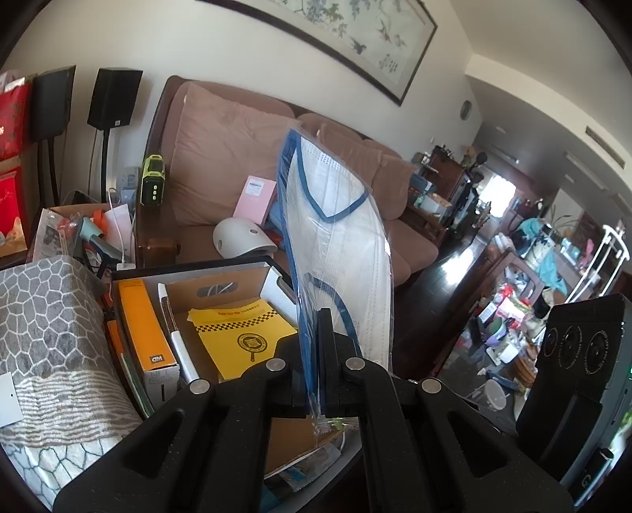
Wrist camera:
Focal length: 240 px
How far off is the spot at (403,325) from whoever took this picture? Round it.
Roughly 1.61 meters from the viewpoint.

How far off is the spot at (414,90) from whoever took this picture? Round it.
Roughly 1.65 meters from the viewpoint.

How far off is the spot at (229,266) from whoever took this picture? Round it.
Roughly 0.35 meters from the viewpoint.

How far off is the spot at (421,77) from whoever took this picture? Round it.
Roughly 1.59 meters from the viewpoint.

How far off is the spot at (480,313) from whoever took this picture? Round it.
Roughly 1.09 meters from the viewpoint.

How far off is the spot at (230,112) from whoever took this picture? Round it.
Roughly 0.79 meters from the viewpoint.

